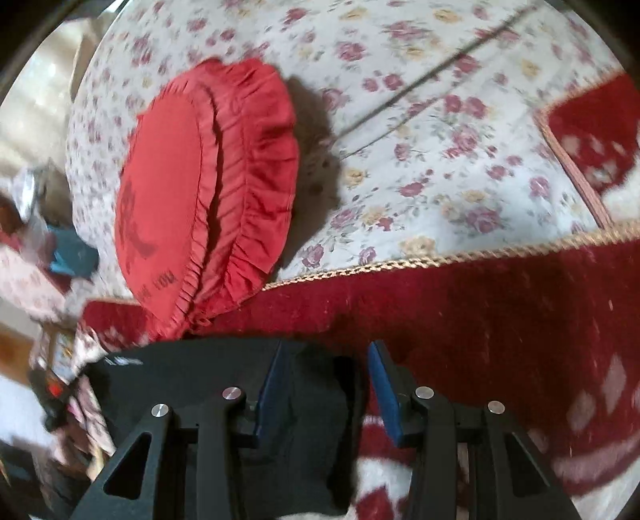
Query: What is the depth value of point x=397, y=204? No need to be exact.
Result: 9 in
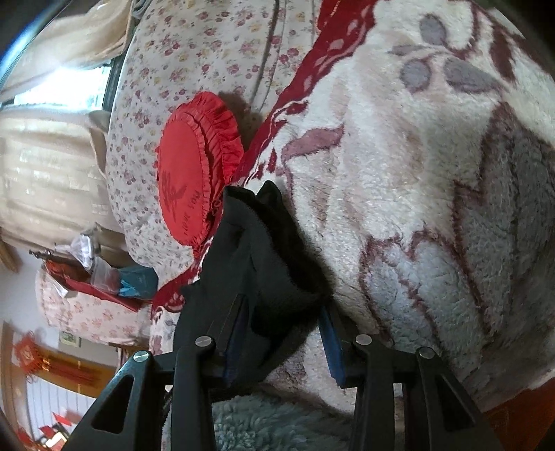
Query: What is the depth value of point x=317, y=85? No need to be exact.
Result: 6 in
